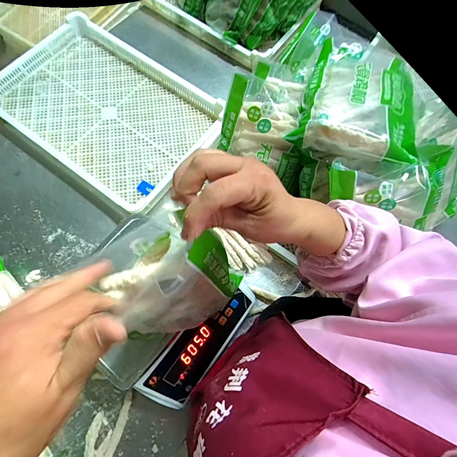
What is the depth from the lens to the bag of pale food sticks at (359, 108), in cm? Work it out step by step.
Edges: (285, 136), (415, 135)
Physical size parallel to the image plane ~ 24.3 cm
Apparent size = sqrt((415 - 285)**2 + (136 - 135)**2) = 130 px
Focal length ~ 260 px
Distance = focal length * physical size / apparent size = 260 * 24.3 / 130 = 48.6 cm
